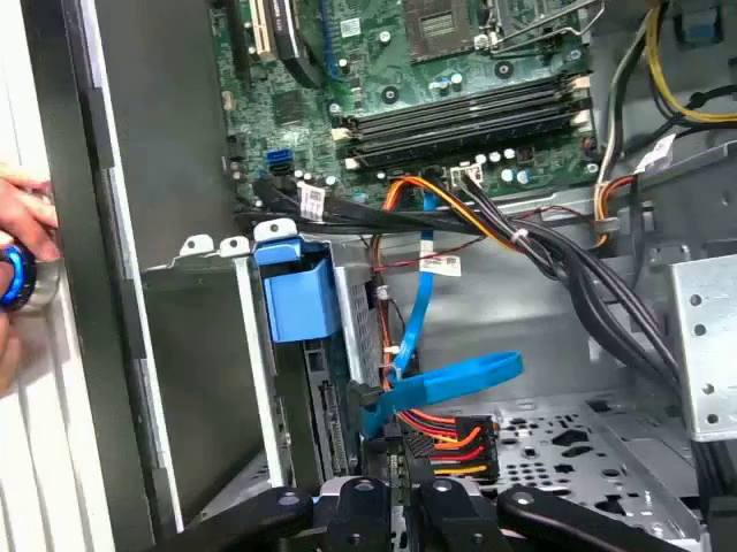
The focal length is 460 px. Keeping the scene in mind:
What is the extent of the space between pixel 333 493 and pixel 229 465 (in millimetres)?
165

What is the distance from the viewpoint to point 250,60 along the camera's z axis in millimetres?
322

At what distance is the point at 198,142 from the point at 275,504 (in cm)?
23.6

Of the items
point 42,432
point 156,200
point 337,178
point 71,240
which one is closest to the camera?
point 71,240

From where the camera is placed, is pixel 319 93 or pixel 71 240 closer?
pixel 71 240

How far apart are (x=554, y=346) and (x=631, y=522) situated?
0.472ft

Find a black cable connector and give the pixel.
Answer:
[387,428]

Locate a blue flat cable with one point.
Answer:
(455, 376)

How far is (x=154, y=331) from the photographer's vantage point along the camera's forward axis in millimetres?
207

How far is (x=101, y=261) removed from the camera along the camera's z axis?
0.175 m

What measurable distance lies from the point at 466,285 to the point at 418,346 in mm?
56

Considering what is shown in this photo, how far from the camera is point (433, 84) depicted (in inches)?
11.94

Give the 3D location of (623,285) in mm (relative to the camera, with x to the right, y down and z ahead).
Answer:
(122, 2, 215)

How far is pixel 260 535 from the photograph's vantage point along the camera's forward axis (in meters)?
0.097

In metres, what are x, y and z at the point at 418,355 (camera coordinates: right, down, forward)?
(0.038, 0.054, 0.330)

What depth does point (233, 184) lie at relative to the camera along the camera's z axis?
1.061 feet

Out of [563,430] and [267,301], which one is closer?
[267,301]

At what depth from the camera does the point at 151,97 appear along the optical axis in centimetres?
22.1

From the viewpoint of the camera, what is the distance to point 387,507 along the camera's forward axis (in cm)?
10.4
